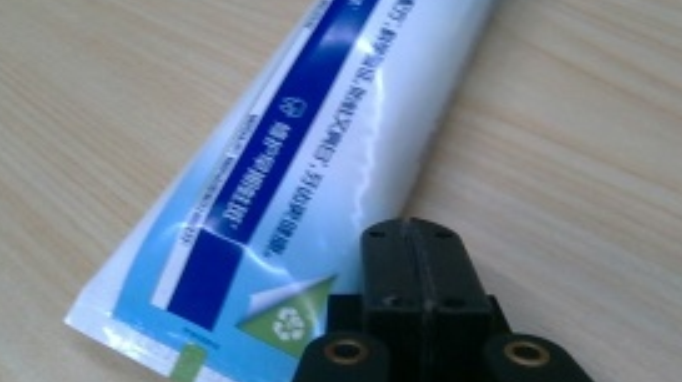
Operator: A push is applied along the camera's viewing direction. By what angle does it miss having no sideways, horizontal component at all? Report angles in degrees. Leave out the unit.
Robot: 34
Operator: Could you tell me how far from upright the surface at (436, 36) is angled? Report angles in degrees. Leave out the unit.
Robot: 51
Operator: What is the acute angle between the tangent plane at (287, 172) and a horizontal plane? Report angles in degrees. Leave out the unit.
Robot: 11
